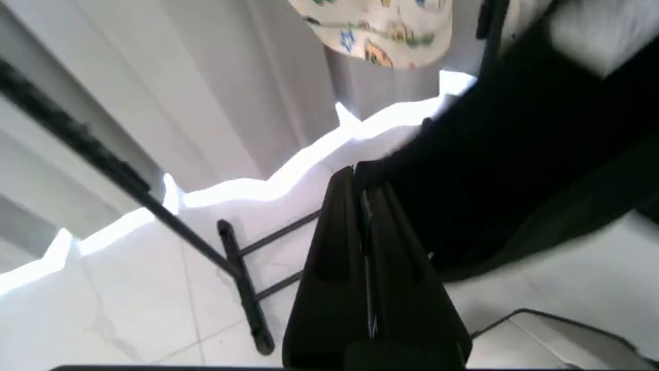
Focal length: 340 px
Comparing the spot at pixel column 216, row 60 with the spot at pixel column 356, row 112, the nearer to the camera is the spot at pixel column 216, row 60.
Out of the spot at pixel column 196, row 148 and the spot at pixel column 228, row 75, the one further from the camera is the spot at pixel column 196, row 148.
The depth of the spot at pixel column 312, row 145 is 107.3 cm.
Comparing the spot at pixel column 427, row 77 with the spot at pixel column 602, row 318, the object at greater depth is the spot at pixel column 427, row 77.
